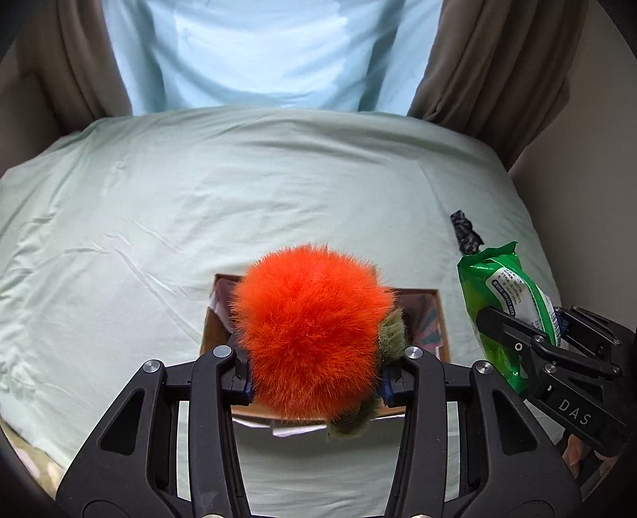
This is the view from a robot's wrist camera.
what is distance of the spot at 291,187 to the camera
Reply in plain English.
The depth is 18.0 inches.

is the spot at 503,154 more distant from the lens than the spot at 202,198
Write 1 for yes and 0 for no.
1

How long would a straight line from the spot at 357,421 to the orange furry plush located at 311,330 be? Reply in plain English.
Best guess: 2.2 inches.

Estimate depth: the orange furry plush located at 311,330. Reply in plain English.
Its depth is about 2.9 inches.

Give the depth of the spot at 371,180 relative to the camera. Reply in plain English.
Estimated at 19.5 inches.

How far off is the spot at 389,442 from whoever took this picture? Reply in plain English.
I'd estimate 9.7 inches.

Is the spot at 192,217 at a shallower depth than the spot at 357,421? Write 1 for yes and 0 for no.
0

